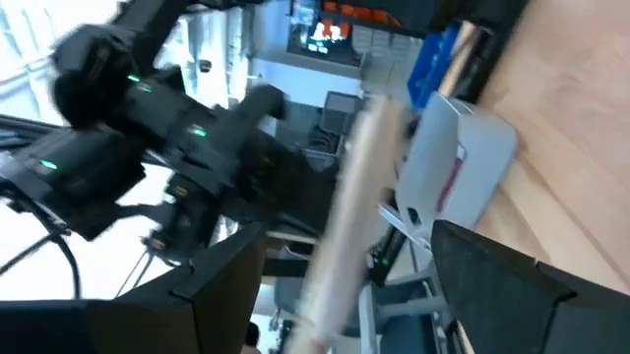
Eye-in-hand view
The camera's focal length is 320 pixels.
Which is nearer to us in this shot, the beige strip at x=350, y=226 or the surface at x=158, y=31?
That would be the beige strip at x=350, y=226.
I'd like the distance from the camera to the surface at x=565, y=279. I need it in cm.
Approximately 6.4 centimeters.
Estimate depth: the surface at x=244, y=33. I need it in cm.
Roughly 436.9 centimeters.
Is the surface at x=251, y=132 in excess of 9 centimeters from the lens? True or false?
true
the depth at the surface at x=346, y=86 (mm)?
Approximately 4321 millimeters.
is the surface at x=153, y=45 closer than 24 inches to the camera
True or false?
true
